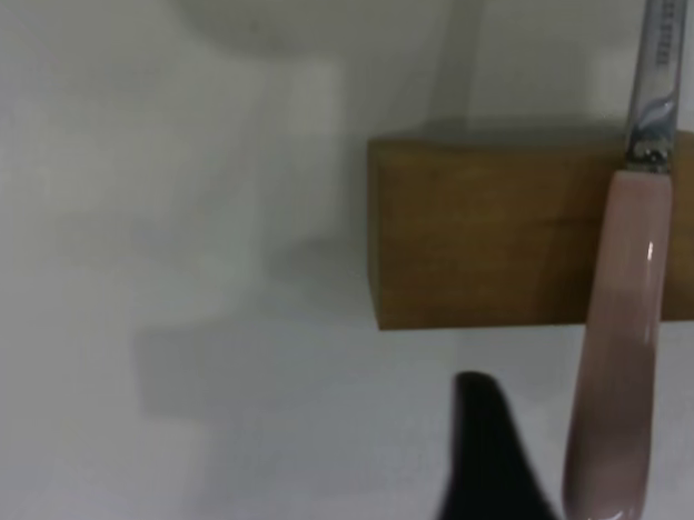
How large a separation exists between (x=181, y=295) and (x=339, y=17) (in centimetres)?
6.8

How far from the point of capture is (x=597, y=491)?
0.106 meters

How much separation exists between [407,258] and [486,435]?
1.55 inches

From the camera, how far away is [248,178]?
0.146 m

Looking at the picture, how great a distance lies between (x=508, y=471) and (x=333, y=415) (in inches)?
3.07

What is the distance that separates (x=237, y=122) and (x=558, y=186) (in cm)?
6.6

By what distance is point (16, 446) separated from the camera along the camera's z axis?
16.2cm

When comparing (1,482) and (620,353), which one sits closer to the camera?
(620,353)

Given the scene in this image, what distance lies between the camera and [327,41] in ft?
0.456

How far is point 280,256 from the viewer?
151mm

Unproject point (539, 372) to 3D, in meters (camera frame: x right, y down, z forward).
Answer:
(0.046, 0.027, 0.161)

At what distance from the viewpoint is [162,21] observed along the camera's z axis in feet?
0.450

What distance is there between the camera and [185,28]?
0.138 metres

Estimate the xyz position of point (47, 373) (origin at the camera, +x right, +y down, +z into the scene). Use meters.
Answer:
(-0.068, 0.026, 0.157)

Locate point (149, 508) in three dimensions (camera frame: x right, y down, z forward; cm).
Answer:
(-4.8, 6.1, 16.8)

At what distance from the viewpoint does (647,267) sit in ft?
0.358

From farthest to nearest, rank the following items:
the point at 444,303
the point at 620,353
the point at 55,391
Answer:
the point at 55,391 > the point at 444,303 > the point at 620,353

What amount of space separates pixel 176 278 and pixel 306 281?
29mm

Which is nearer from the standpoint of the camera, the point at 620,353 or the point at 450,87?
the point at 620,353

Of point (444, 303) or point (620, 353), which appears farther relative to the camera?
point (444, 303)

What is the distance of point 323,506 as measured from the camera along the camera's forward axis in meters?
0.169

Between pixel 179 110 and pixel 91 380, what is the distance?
65mm

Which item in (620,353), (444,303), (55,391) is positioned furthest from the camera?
(55,391)
